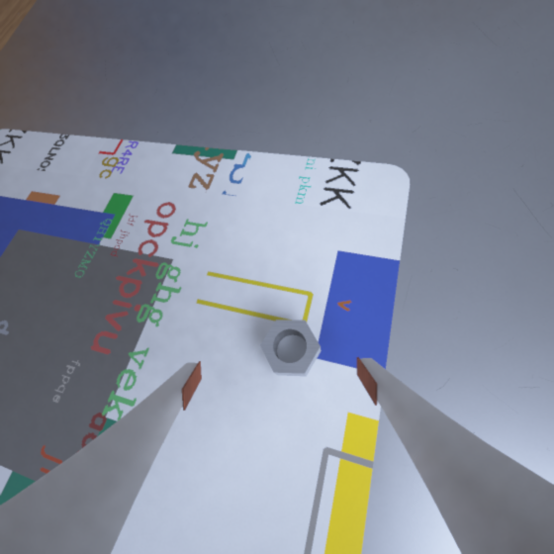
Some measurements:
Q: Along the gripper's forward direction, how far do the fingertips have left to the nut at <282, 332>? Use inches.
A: 1.1 in.
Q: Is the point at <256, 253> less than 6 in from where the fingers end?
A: Yep.
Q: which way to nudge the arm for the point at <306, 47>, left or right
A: Right.
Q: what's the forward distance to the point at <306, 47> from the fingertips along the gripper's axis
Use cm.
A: 16.3 cm.
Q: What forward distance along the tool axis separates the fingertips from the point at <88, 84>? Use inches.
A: 7.4 in.
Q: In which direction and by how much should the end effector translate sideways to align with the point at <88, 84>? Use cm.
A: Left 18.0 cm.
